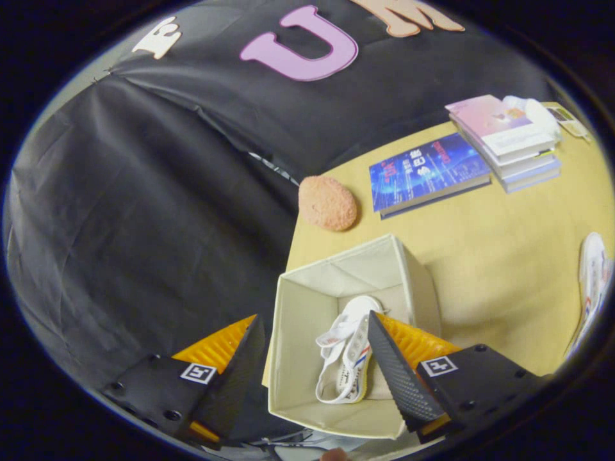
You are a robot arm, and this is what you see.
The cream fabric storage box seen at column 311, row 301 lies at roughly 12.8 in from the camera.
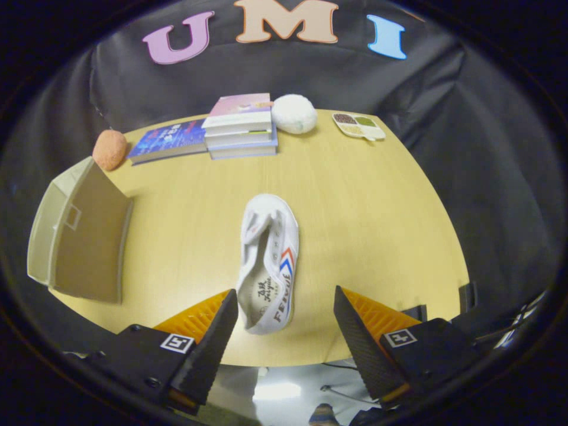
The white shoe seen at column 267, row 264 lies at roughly 9.2 in from the camera.
